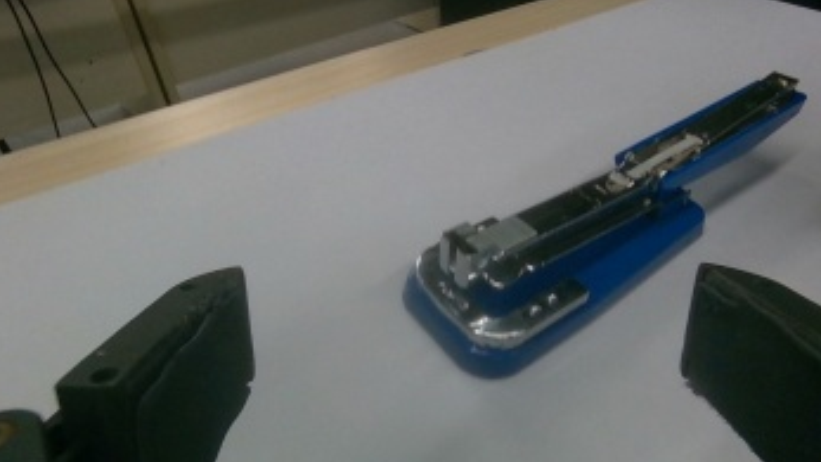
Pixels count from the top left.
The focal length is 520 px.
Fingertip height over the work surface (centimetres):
6.9
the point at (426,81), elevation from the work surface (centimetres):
0.0
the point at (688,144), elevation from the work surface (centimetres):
3.3
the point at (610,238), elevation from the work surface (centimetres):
1.7
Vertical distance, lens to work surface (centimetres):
15.4
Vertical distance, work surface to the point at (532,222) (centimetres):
3.2
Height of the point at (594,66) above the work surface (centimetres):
0.0
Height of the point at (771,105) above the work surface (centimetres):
3.6
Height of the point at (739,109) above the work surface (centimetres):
3.6
